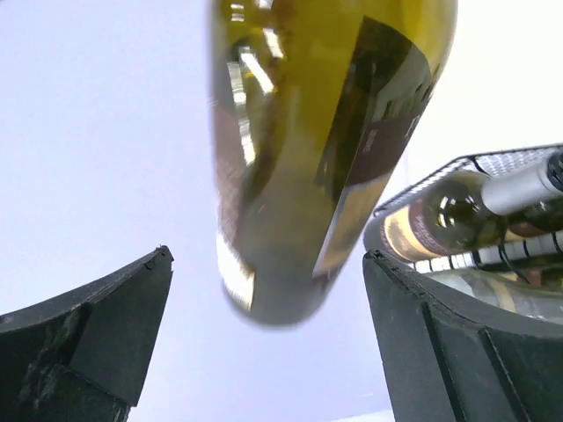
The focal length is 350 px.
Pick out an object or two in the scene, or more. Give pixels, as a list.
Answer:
- wine bottle (308,158)

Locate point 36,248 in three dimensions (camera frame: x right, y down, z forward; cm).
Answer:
(-41.5, 5.6, 57.2)

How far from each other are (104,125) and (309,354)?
0.566 metres

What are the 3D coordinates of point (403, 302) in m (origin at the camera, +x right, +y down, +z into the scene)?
(0.036, 0.026, 0.103)

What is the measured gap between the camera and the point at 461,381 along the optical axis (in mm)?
71

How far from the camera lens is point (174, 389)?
65.0 cm

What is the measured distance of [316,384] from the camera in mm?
701

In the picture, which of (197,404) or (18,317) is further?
(197,404)

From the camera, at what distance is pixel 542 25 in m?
0.373

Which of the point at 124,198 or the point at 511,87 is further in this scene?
the point at 124,198

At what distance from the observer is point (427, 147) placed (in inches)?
23.63

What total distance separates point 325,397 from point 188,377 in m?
0.281

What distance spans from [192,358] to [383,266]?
61.9 centimetres

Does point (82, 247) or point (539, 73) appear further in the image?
point (82, 247)

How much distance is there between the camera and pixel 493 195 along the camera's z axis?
0.858 feet

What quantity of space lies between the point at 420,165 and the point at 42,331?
64.3 centimetres

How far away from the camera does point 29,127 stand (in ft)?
1.788

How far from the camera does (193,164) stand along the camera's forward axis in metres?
0.601
